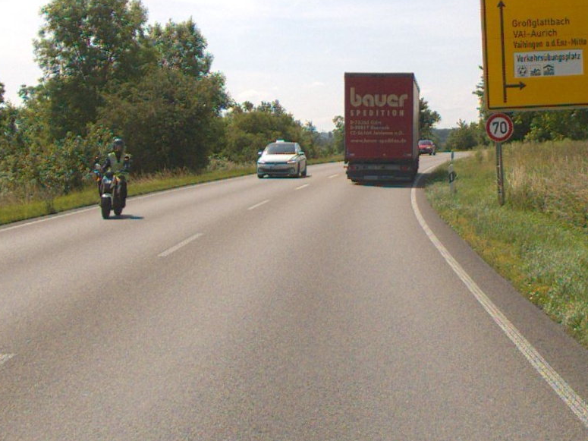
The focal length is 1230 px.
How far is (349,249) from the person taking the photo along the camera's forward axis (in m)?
17.7

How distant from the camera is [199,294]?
41.0 ft

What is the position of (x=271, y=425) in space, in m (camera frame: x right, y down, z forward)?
(-0.12, 1.06, 6.75)

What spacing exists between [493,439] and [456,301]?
560cm

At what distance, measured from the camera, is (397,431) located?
671 centimetres

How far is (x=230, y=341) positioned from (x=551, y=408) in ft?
9.94

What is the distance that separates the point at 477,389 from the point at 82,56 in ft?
207

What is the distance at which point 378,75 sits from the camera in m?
43.9

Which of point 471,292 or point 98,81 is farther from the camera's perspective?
point 98,81

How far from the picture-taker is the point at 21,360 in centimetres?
876

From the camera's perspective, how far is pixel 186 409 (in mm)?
7225

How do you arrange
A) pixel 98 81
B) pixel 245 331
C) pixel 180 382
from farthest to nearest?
pixel 98 81 → pixel 245 331 → pixel 180 382

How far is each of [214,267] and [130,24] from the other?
54376 millimetres

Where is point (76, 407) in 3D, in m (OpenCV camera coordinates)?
(-1.26, 1.03, 7.24)

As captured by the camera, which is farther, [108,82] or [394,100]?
[108,82]

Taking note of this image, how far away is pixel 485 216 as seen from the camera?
964 inches

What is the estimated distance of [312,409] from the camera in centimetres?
727

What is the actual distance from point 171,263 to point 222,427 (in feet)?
29.9

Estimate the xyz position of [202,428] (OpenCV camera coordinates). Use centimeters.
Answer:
(-49, 106, 671)

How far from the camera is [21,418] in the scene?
22.5ft

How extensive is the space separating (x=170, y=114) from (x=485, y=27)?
34532mm

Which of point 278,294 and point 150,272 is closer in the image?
point 278,294

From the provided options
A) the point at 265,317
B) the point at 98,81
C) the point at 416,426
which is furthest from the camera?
the point at 98,81
